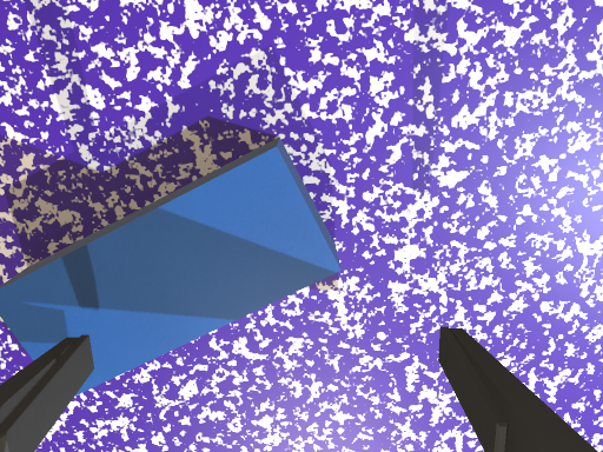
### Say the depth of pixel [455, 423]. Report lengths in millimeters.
167 millimetres

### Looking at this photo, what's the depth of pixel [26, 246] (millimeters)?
148 millimetres

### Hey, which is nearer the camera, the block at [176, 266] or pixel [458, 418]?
the block at [176, 266]

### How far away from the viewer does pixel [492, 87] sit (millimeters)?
137 millimetres

